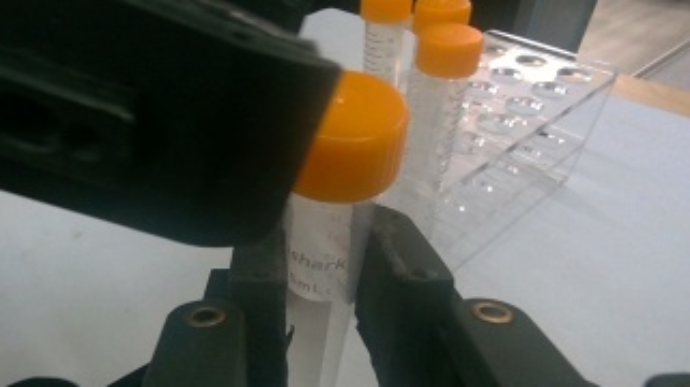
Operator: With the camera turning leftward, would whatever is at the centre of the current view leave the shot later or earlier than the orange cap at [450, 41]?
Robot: later
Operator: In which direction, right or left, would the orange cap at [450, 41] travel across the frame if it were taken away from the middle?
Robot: right
